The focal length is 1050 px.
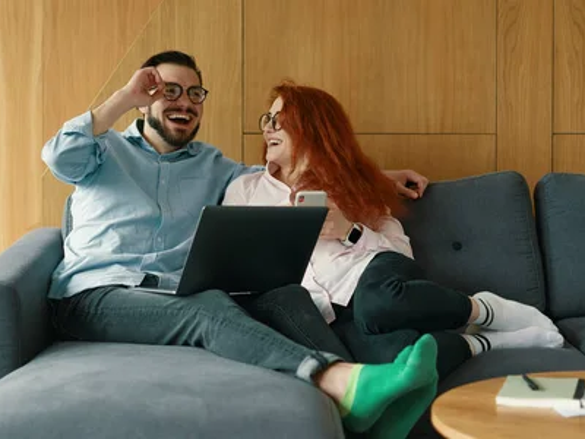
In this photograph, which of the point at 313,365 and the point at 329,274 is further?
the point at 329,274

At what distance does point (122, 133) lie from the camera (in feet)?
10.7

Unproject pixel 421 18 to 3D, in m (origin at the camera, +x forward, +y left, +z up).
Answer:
(3.70, -0.46, 0.71)

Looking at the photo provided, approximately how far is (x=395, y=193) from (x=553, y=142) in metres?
0.81

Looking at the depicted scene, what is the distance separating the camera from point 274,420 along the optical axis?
200 cm

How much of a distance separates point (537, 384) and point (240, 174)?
4.95 feet

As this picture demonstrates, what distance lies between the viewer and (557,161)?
3.78m

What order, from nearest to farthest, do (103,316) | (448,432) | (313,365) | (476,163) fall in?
(448,432), (313,365), (103,316), (476,163)

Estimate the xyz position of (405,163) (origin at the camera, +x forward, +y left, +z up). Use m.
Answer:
(3.76, -0.40, 0.20)

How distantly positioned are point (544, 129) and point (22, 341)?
2.06 m

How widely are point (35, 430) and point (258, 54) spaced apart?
202 cm

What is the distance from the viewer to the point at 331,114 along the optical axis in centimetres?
330

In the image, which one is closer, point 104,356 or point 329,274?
point 104,356

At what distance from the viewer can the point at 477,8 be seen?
3709mm

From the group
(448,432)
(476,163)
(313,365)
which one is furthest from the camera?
(476,163)

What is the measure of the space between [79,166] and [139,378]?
1004mm

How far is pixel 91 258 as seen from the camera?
2.96 meters

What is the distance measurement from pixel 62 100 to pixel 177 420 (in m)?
2.48

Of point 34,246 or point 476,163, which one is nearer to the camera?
point 34,246

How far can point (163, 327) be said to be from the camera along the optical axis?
2.66 metres

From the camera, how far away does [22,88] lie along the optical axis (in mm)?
4189

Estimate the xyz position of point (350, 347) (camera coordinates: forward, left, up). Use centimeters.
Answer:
(283, -16, -35)

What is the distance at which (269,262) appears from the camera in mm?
2689
